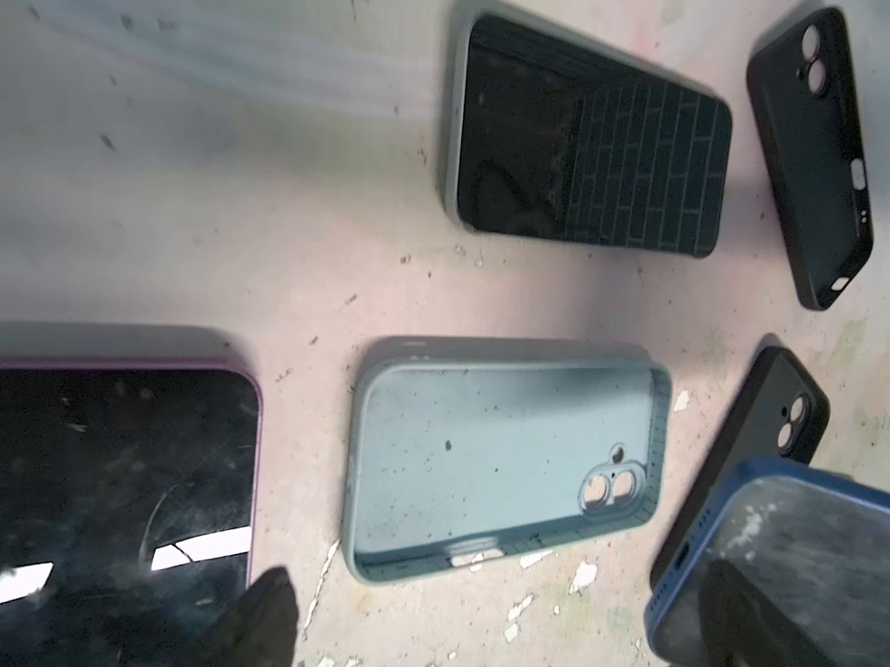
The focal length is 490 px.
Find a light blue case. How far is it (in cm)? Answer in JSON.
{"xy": [492, 425], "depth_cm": 19.9}
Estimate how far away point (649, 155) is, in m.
0.22
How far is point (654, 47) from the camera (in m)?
0.22
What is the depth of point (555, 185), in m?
0.19
